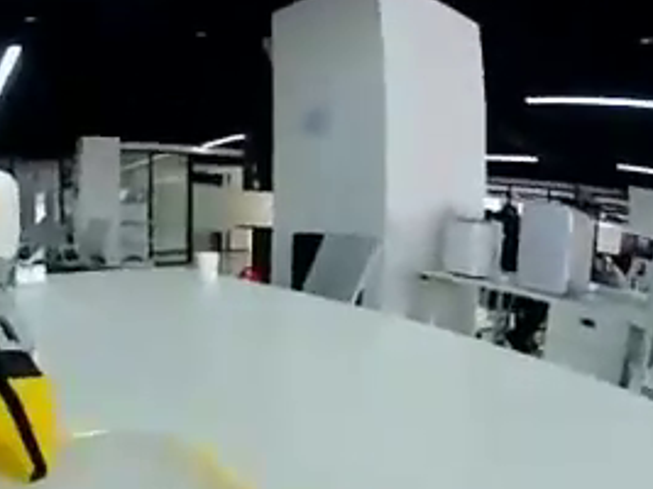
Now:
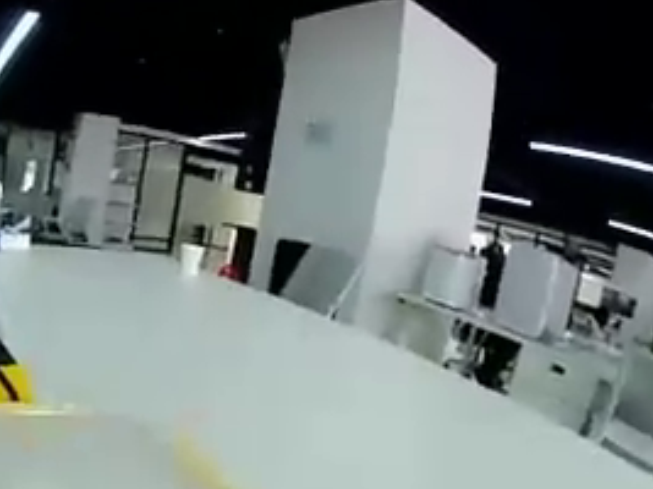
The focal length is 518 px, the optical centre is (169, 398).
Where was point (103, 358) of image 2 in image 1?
[125, 376]
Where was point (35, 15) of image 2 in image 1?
[17, 49]
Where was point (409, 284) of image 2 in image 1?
[430, 260]
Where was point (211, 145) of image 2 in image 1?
[213, 151]
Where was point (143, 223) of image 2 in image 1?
[159, 238]
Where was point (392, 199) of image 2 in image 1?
[399, 177]
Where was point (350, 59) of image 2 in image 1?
[334, 44]
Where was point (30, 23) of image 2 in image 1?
[14, 57]
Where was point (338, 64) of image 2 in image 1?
[323, 51]
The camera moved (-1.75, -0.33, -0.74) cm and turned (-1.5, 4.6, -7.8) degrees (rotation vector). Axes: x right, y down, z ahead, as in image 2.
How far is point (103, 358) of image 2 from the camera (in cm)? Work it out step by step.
In image 1: (125, 376)
Lens distortion: small
Without the rotation = (125, 376) rotated by (1.5, -4.6, 7.8) degrees = (87, 353)
Shift in x = 87 - 103 = -16 px
Pixels from centre = 87 - 169 = -82 px
Depth = (focal length × move right - pixels from centre × move ahead) / shift = (518 × (-1.75) - (-82) × (-0.74)) / (-16) = (-906.5 - 60.68) / (-16) = -967.18 / (-16) = 60.4 cm
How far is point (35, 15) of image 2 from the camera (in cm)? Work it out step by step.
In image 1: (17, 49)
Lens distortion: too large to triangulate
Depth by eye ≈ 339.6 cm
